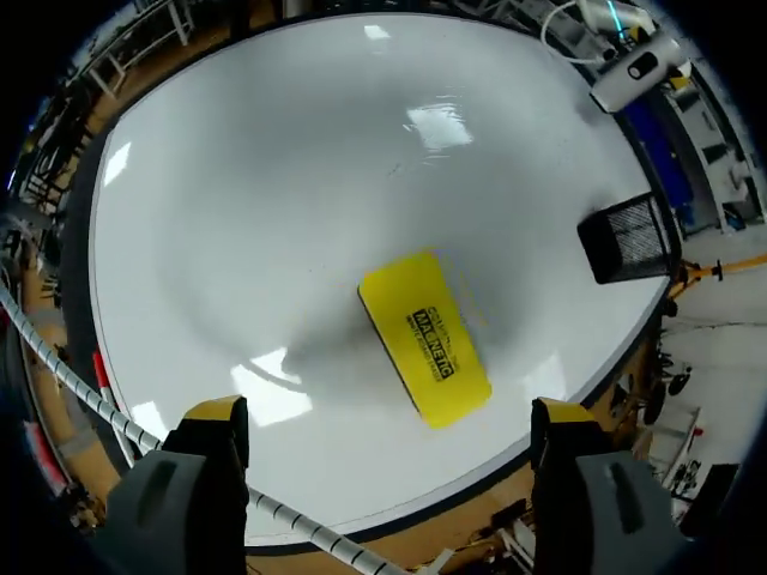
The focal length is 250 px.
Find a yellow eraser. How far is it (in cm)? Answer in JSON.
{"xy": [411, 306], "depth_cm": 14.8}
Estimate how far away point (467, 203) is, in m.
0.18
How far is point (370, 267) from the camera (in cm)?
17.0
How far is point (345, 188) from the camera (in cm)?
17.2
